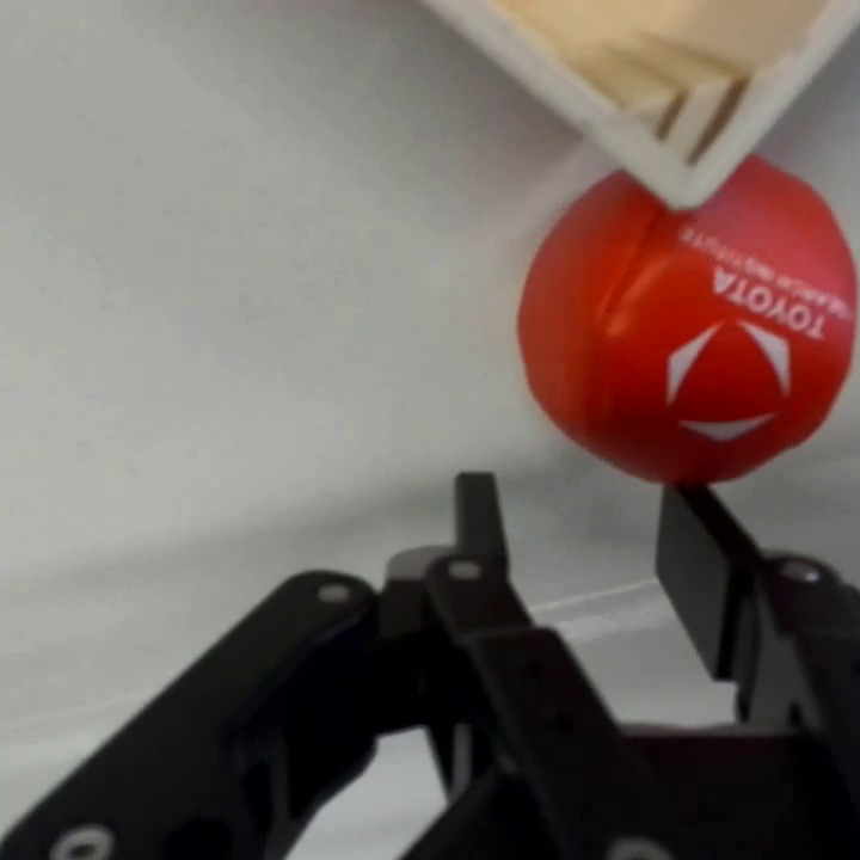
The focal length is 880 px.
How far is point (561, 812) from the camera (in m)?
0.073
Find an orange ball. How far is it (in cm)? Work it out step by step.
Location: (689, 306)
Endpoints: (520, 345), (855, 304)
Size in the image = √((855 - 520)² + (345 - 304)²) = 337 px
Real size ≈ 5.6 cm
Depth = focal length · real size / size in the image = 880 · 5.6 / 337 = 14.6 cm
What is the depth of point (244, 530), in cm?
20.9
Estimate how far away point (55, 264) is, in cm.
17.5
